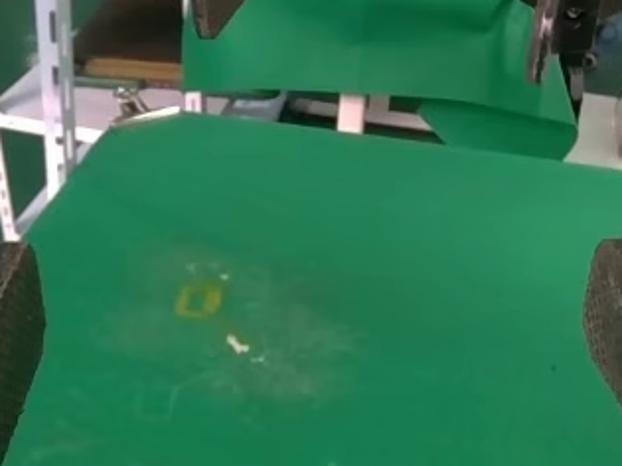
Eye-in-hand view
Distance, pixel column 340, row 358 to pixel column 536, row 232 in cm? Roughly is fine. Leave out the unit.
27

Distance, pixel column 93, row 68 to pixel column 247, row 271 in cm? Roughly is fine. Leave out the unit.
158

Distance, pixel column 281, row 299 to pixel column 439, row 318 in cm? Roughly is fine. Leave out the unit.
13

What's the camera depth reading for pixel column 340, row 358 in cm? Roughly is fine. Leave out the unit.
64

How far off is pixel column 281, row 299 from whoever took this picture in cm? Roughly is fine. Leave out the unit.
69

